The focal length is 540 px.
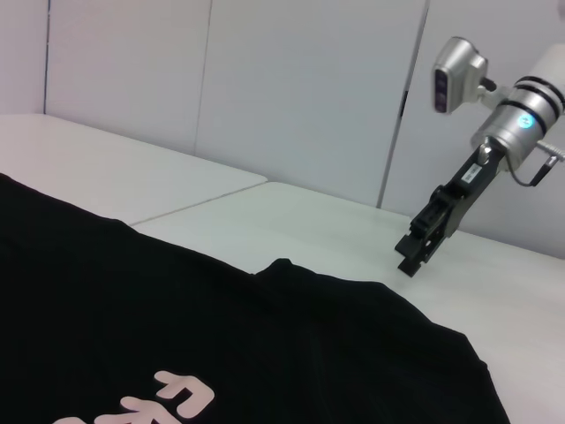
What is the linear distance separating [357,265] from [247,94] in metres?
0.44

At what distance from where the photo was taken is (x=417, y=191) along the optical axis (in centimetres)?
85.1

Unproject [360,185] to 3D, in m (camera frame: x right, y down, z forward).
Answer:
(0.139, -0.049, 0.889)

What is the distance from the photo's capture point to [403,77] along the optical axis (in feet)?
2.71

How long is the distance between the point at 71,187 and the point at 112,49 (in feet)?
1.41

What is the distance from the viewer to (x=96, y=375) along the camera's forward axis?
351 mm

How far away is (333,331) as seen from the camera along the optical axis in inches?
17.75

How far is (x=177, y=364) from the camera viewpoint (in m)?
0.38

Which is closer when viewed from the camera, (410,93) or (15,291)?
(15,291)

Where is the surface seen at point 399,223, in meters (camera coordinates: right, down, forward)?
(0.187, 0.011, 0.816)

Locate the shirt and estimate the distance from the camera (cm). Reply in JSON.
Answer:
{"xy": [222, 336], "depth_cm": 42.0}

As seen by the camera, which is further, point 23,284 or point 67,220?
point 67,220

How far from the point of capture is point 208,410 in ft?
1.11

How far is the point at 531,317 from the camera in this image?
56.1 centimetres

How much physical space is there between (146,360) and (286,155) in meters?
0.61

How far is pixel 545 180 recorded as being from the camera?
2.526 ft

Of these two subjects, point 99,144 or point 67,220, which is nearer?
point 67,220

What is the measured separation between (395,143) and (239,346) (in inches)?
20.99
